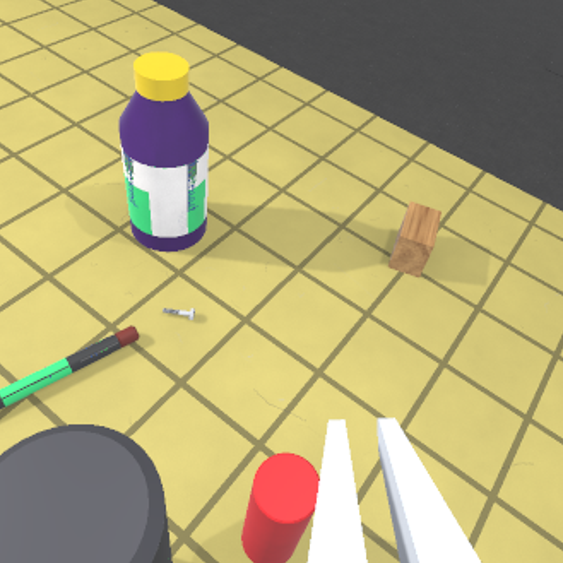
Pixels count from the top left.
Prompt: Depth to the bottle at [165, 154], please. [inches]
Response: Approx. 12.4 in

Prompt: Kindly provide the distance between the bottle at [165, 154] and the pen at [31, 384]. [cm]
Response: Approx. 14.5 cm

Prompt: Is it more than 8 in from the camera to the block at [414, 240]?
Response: Yes

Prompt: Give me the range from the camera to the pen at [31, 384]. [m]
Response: Approx. 0.302 m

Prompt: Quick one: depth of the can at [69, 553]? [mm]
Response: Approx. 142 mm

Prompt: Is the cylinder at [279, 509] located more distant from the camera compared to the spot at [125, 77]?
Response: No

